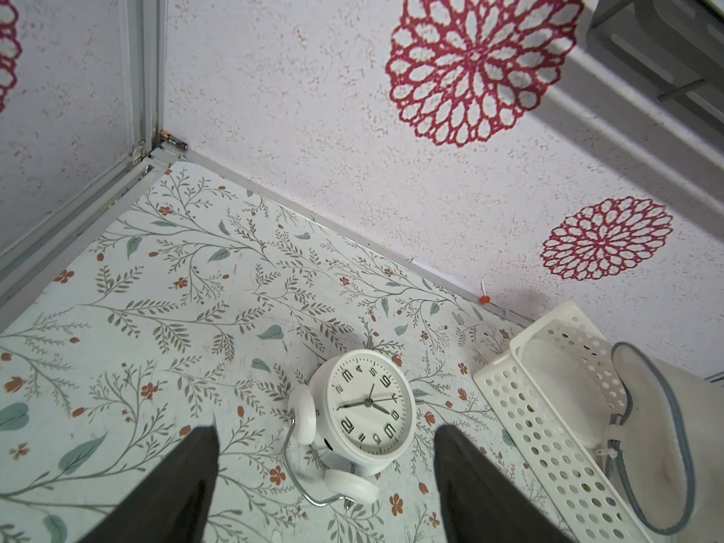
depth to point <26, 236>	0.30 metres
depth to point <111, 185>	0.37 metres
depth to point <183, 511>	0.07 metres
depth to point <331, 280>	0.43 metres
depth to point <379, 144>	0.47 metres
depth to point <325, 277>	0.43 metres
